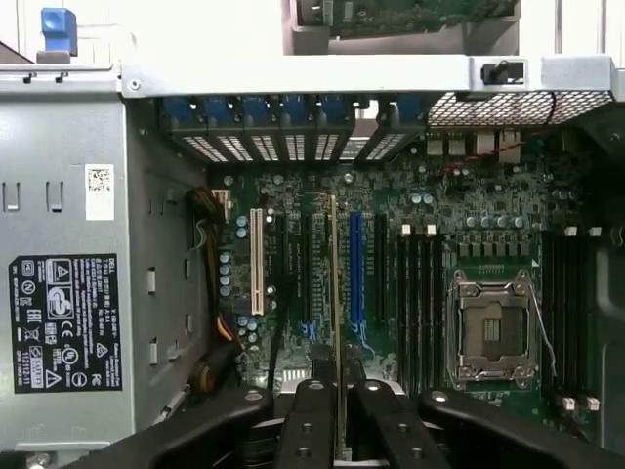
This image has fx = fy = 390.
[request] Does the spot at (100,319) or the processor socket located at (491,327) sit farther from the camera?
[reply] processor socket located at (491,327)
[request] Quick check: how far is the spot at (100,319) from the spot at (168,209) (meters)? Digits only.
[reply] 0.079
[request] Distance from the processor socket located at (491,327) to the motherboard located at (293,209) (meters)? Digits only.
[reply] 0.197
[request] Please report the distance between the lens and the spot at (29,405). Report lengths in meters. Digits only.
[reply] 0.178
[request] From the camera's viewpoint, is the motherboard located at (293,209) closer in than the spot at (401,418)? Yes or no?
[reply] No
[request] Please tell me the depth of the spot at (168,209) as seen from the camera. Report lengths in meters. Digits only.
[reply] 0.232
